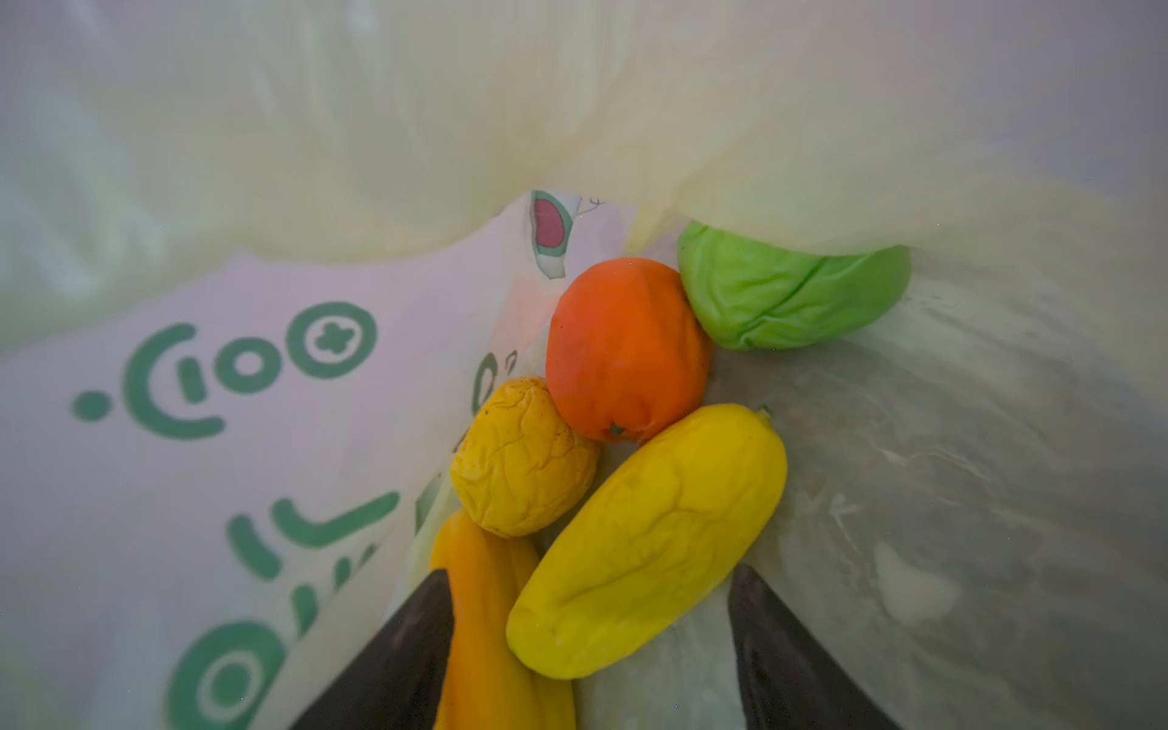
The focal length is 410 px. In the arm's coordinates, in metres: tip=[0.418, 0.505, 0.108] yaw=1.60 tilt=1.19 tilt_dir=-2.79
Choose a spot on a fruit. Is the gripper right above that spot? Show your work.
Fruit: pixel (625, 347)
Where the gripper would land: (730, 615)
Gap right in the picture ≈ 0.002 m
Gap up in the picture ≈ 0.076 m
Picture right, in the arm's axes = (cos(yaw), sin(yaw)) = (cos(1.60), sin(1.60)) = (-0.029, 1.000)
Picture up, in the arm's axes = (-sin(yaw), cos(yaw)) = (-1.000, -0.029)
Move = gap right · picture right + gap up · picture up = 0.002 · (-0.029, 1.000) + 0.076 · (-1.000, -0.029) = (-0.076, 0.000) m
New position = tip + move = (0.418, 0.505) + (-0.076, 0.000) = (0.342, 0.505) m
Distance to move = √((-0.076)² + 0.000²) = 0.076 m
Lined up (within 0.02 m)? 0.076 ≥ 0.02, so no
